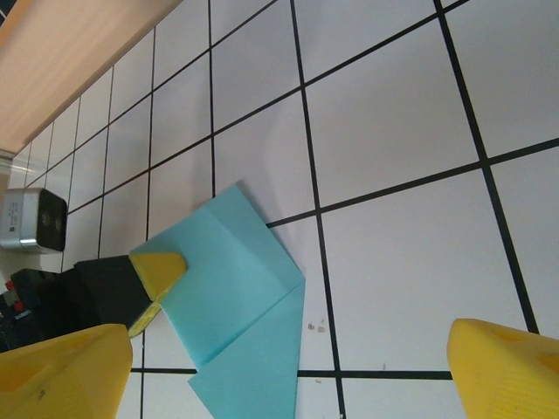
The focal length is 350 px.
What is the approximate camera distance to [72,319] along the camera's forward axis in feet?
0.707

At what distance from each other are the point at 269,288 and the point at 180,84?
0.251 m

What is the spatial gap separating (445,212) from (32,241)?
256mm

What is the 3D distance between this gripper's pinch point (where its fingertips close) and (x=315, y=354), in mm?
131

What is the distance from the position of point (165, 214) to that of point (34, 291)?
15.0 cm

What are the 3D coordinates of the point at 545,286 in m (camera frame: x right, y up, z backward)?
(0.118, -0.033, -0.151)

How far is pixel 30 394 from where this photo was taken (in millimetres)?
61

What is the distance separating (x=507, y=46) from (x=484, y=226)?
0.097 m

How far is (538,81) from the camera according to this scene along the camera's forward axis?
168 mm

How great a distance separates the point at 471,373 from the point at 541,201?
11.5 cm

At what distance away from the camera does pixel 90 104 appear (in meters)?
0.511

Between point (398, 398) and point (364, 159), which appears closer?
point (398, 398)

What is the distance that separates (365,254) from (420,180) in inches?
2.08

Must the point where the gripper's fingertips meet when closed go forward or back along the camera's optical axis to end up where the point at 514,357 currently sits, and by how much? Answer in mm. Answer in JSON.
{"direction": "back", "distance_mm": 25}

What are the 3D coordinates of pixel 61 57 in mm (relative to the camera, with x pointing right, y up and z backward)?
(-323, 232, -507)

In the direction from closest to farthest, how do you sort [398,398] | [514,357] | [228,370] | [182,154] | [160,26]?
[514,357]
[398,398]
[228,370]
[182,154]
[160,26]

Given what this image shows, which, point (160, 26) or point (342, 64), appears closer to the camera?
point (342, 64)

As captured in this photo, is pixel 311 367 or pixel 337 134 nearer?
pixel 311 367

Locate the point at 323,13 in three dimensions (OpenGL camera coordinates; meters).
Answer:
(0.034, 0.153, -0.262)

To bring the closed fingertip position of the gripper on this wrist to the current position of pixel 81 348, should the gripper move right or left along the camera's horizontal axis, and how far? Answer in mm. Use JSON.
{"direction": "left", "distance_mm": 46}

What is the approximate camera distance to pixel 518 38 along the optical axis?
17.7 cm

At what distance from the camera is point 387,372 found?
18.4cm

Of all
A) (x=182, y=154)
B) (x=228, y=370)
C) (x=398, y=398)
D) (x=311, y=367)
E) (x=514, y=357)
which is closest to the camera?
(x=514, y=357)

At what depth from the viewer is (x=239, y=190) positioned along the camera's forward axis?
0.906ft

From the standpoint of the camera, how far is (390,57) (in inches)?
8.67

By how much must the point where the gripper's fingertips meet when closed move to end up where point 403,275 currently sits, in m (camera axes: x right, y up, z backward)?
(0.066, 0.000, -0.096)

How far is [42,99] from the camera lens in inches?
23.19
